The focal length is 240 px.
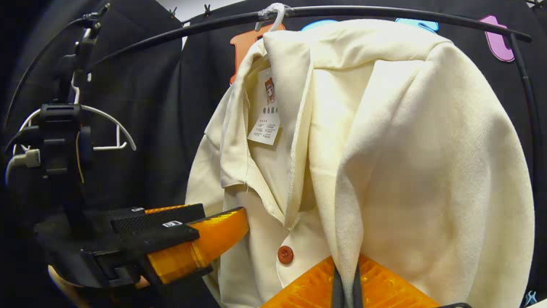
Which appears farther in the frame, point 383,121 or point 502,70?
point 502,70

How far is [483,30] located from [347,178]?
387 mm

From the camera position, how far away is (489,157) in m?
0.084

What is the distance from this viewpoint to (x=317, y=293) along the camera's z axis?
3.66 inches

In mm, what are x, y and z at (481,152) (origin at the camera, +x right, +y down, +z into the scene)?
(107, 0, 85)

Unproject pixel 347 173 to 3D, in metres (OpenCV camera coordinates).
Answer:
(0.037, 0.011, 0.113)

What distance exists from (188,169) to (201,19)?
99.4 centimetres

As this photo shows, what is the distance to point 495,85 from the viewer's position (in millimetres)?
549

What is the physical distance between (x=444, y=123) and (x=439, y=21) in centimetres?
28.4

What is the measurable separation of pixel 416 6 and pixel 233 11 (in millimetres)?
1016

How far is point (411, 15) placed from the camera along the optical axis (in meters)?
0.234

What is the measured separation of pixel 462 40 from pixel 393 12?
2.542 ft

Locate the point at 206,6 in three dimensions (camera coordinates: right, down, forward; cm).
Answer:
(-52.4, -103.1, 116.3)

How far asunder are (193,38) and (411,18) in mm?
1215

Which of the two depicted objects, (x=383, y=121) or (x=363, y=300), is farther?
(x=383, y=121)

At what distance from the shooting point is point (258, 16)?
0.278 m

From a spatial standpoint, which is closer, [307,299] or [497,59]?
[307,299]

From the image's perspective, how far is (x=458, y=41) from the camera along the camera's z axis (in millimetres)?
621

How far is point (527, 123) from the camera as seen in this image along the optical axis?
48.3 centimetres

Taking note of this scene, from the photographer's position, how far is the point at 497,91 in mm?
543

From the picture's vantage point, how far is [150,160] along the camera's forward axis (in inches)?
37.33

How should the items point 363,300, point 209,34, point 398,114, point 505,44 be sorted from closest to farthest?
point 363,300 → point 398,114 → point 505,44 → point 209,34

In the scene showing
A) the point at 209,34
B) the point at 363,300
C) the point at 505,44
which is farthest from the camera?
the point at 209,34
